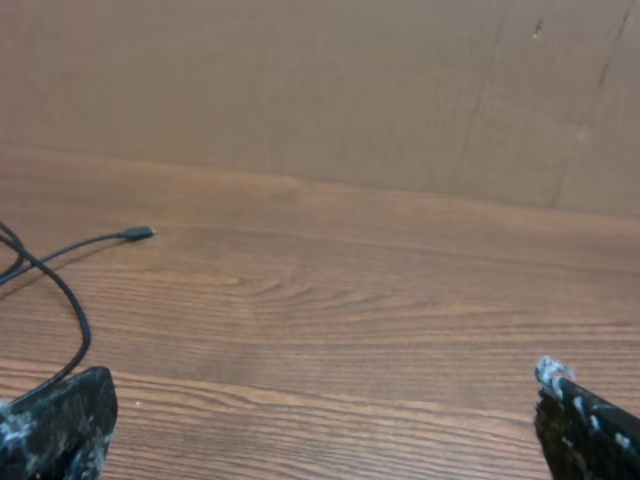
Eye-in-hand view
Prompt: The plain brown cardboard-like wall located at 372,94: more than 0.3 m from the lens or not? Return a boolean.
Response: true

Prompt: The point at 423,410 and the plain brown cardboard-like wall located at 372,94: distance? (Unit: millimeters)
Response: 404

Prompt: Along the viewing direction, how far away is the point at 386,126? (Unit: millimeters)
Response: 576

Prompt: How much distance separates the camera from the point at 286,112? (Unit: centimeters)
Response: 57.8

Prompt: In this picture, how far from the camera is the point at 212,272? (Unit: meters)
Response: 0.408

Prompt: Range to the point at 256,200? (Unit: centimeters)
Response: 54.5

